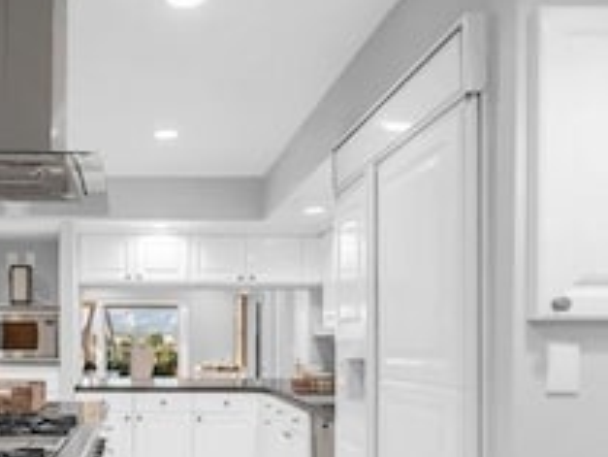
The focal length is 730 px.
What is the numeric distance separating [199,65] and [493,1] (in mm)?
1633

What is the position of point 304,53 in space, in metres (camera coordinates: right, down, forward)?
(-0.04, -0.74, 3.43)

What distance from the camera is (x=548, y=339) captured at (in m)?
1.90

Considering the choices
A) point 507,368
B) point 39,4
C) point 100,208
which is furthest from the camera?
point 100,208

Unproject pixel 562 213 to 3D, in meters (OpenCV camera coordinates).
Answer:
(0.57, -0.01, 1.91)

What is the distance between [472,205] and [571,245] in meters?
0.29

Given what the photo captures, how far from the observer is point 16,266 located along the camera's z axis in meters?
5.57

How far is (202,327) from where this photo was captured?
5.82m

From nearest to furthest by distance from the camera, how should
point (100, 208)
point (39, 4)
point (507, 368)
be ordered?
point (507, 368) → point (39, 4) → point (100, 208)

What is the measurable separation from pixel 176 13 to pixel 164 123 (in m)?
1.42

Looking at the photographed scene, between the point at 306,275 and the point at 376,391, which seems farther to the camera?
the point at 306,275

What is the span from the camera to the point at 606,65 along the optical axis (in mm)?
1975

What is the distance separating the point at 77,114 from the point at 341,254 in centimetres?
177

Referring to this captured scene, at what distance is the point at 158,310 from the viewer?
18.8 ft

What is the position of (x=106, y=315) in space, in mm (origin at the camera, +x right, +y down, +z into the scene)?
(-1590, 689, 5630)

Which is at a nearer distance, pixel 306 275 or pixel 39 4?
pixel 39 4

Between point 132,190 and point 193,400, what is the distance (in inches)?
65.0

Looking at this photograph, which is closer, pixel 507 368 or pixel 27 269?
pixel 507 368

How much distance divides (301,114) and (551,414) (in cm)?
272

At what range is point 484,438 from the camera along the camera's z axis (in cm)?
198

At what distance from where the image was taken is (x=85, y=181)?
261cm

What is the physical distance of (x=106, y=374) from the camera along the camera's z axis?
559cm

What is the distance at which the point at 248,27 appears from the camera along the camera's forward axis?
3.12 metres
